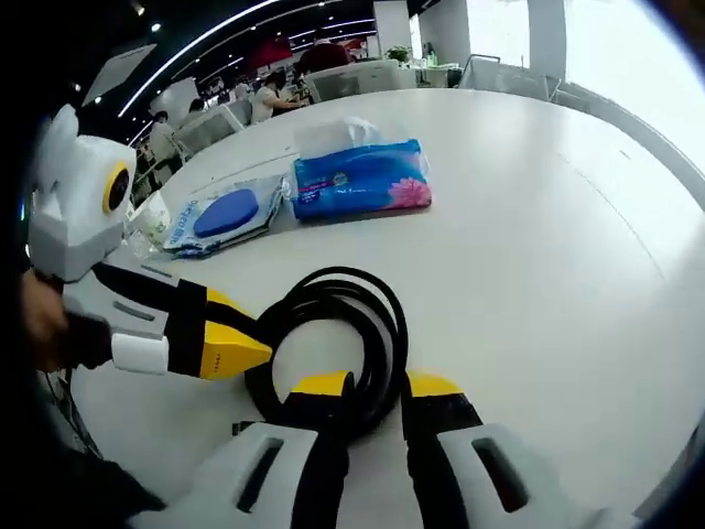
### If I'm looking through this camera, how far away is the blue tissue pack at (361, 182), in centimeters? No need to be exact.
22

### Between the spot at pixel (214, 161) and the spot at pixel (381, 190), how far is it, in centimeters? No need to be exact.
68

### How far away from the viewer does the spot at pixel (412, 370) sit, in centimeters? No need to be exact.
14

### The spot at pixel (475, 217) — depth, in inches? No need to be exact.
8

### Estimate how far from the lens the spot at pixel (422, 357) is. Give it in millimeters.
140

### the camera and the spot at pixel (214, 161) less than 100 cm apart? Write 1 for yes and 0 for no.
1

